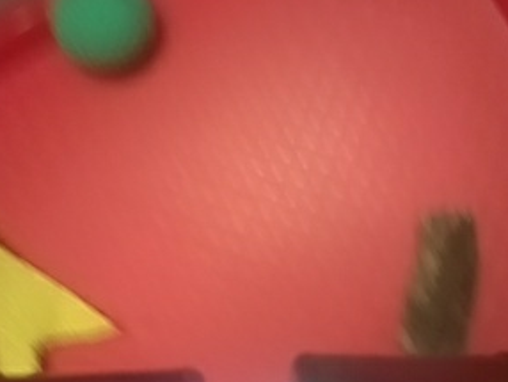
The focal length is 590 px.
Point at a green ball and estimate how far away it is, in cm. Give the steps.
Location: (102, 13)
Opposite edges: (50, 18), (153, 18)
Span in the image = 153 - 50 = 103 px
Actual span ≈ 3.8 cm
Depth = focal length · actual span / span in the image = 590 · 3.8 / 103 = 21.8 cm
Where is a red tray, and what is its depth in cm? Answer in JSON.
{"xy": [370, 64], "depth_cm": 22.9}
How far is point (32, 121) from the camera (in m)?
0.239
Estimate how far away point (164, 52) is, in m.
0.237
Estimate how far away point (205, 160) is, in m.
0.232
